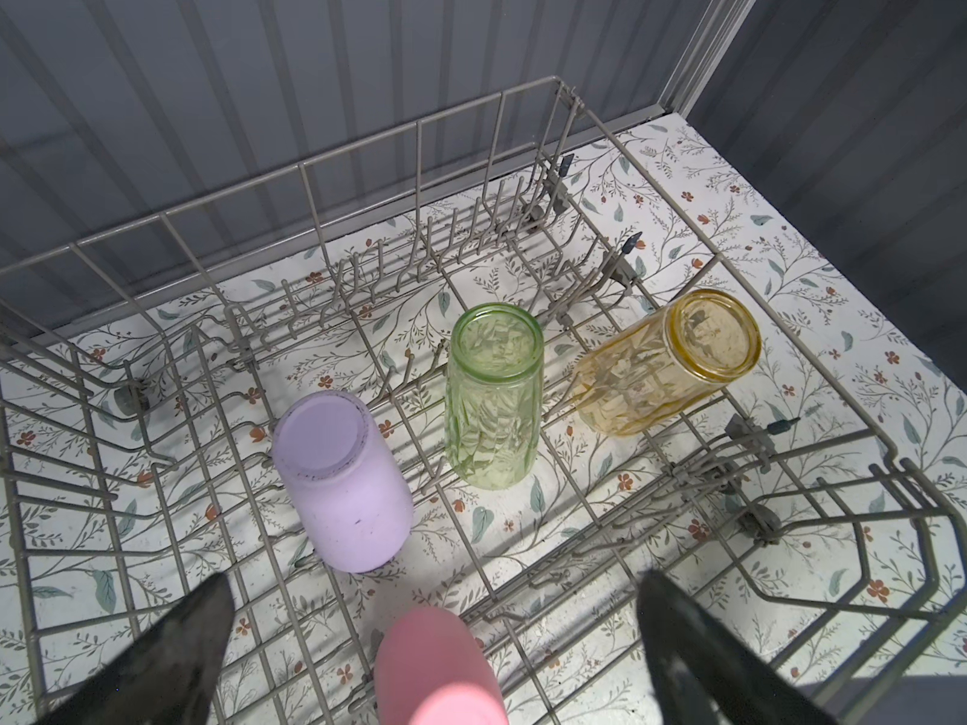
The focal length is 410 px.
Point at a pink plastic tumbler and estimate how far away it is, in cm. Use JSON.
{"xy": [436, 686], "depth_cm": 21.7}
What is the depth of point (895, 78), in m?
0.446
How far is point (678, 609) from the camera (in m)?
0.080
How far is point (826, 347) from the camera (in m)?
0.475
